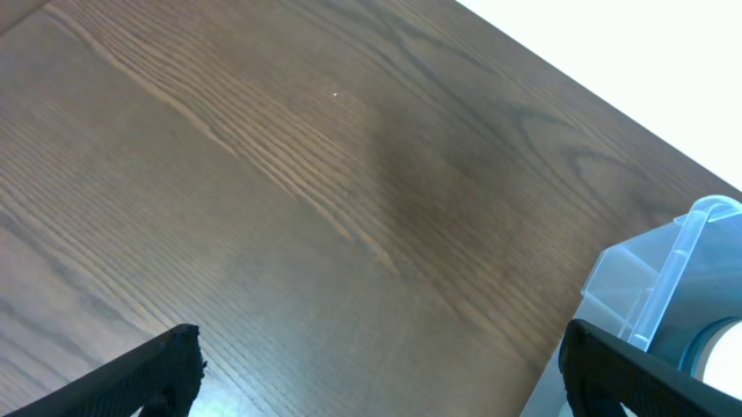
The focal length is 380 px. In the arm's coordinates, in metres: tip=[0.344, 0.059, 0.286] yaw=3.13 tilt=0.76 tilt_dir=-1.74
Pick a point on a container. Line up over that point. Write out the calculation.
Container: at (663, 285)
Spot straight below the gripper: (327, 327)
Error right in the image ≈ 0.255 m
Error up in the image ≈ 0.034 m
Image right, in the arm's axes = (cos(yaw), sin(yaw)) = (cos(3.13), sin(3.13)) = (-1.000, 0.012)
Image up, in the arm's axes = (-sin(yaw), cos(yaw)) = (-0.012, -1.000)
Move = error right × image right + error up × image up = 0.255 × (-1.000, 0.012) + 0.034 × (-0.012, -1.000) = (-0.255, -0.031) m
Goal = tip + move = (0.344, 0.059) + (-0.255, -0.031) = (0.089, 0.028) m
Distance to move = √((-0.255)² + (-0.031)²) = 0.257 m
Lined up before the move (within 0.02 m)? 0.257 ≥ 0.02, so no
